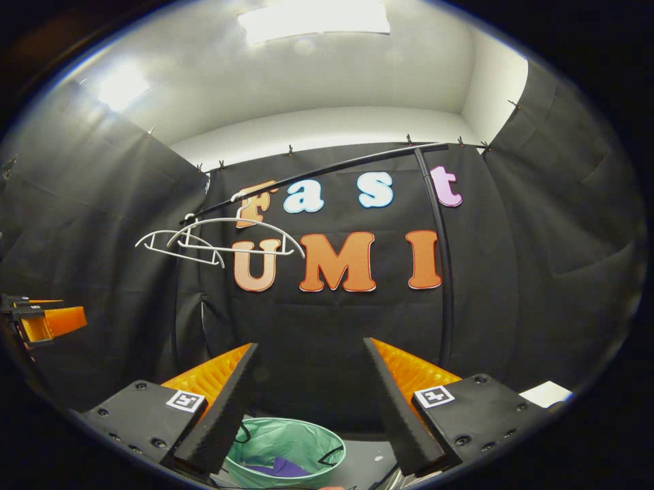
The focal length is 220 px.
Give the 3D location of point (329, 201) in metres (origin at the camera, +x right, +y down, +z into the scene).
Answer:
(0.016, -0.285, 1.224)

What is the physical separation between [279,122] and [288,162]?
1199 mm

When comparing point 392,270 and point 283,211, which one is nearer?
point 392,270

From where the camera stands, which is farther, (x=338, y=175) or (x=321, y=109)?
(x=321, y=109)

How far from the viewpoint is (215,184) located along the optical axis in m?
1.50

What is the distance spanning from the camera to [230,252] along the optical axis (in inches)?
50.29

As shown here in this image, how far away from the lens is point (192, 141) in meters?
2.27

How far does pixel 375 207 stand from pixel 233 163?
1.21m

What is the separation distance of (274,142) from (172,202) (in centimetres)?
131.6

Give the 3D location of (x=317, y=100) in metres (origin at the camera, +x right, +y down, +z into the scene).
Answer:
(-0.060, -1.785, 1.880)

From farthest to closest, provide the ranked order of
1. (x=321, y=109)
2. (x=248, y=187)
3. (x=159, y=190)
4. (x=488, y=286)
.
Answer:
(x=321, y=109) > (x=248, y=187) > (x=159, y=190) > (x=488, y=286)

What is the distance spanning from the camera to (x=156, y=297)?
2.856ft

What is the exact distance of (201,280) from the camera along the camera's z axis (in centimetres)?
126.4

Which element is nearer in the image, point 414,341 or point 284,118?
point 414,341

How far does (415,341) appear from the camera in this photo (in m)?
0.89

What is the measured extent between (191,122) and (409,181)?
258.1cm

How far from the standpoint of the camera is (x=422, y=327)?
2.987ft

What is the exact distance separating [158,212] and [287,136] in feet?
5.11

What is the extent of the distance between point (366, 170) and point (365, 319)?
94.7 centimetres

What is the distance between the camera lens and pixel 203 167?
1.59 metres

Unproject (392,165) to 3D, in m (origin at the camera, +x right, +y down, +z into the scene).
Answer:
(0.402, -0.547, 1.201)

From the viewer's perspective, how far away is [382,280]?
103.0cm

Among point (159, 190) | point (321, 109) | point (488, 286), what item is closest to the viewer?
point (488, 286)
